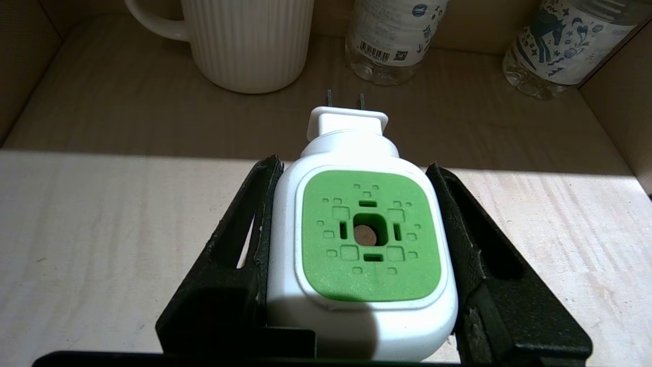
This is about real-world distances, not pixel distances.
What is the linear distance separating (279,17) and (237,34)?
3.1 cm

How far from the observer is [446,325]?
0.073m

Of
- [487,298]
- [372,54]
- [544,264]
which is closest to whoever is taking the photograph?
[487,298]

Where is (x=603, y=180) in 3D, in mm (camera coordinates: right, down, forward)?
(234, -3, 274)

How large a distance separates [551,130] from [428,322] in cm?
30.2

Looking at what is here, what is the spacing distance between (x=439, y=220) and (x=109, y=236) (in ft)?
0.623

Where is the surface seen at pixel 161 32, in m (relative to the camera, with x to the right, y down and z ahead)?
(-0.123, -0.113, 0.242)

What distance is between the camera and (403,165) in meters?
0.092

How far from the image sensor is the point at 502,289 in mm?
70

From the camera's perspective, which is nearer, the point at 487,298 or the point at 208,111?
the point at 487,298

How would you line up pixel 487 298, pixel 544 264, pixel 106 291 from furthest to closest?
pixel 544 264 > pixel 106 291 > pixel 487 298

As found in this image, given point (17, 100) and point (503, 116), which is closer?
point (17, 100)

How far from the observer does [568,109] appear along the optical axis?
31.8cm

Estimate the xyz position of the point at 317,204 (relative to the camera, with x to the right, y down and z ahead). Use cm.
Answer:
(-0.2, 0.5, 8.0)

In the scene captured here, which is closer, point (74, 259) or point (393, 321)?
point (393, 321)

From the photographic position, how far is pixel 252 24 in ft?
0.710

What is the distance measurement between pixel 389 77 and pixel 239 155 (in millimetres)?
147

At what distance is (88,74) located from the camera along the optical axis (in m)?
0.252

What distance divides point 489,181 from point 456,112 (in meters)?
0.072

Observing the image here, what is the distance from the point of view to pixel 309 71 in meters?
0.289

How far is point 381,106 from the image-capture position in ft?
0.922

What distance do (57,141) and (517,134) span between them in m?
0.357

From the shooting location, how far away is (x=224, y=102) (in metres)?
0.256
